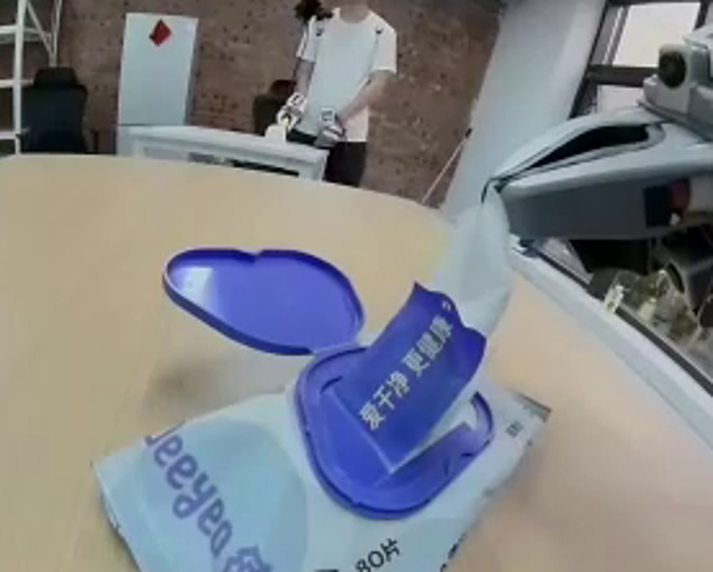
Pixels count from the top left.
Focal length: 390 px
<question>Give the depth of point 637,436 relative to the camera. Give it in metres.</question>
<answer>0.27 m.</answer>
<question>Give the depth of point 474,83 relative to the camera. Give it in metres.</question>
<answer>3.90 m.</answer>
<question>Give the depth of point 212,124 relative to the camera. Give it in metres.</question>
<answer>3.58 m.</answer>
